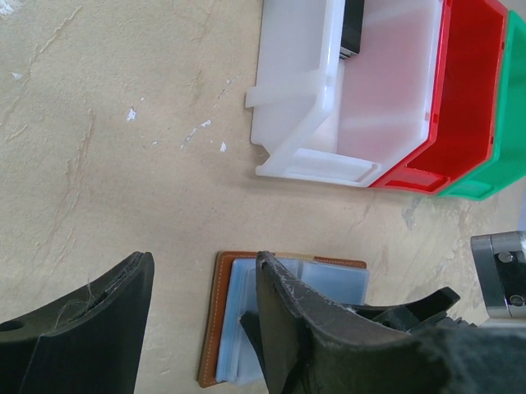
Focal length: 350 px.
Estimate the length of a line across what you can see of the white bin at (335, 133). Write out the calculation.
True size ≈ 13.0 cm
Edge pixels: (257, 78), (431, 96)
Apparent size = √((431 − 257)² + (96 − 78)²) = 175 px
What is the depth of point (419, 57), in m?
0.266
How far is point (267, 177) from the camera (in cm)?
28.5
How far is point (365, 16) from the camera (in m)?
0.306
